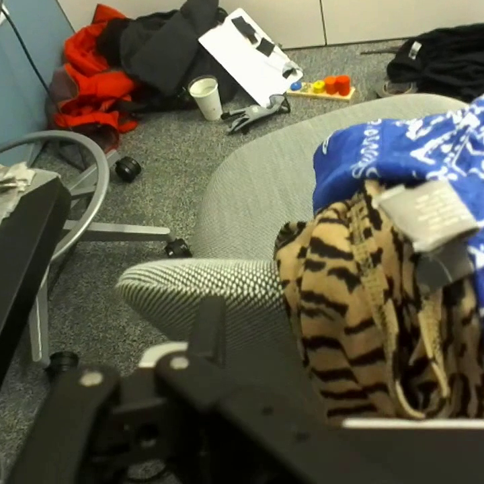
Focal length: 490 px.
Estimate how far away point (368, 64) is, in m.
1.583
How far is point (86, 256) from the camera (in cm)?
135.5
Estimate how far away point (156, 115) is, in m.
1.687
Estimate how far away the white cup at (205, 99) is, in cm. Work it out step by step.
True span ≈ 13.9 cm
Edges: (201, 76), (209, 120)
Span in the image = √((209 - 201)² + (120 - 76)²) = 45 px
Depth = focal length × true span / span in the image = 490 × 13.9 / 45 = 151.4 cm
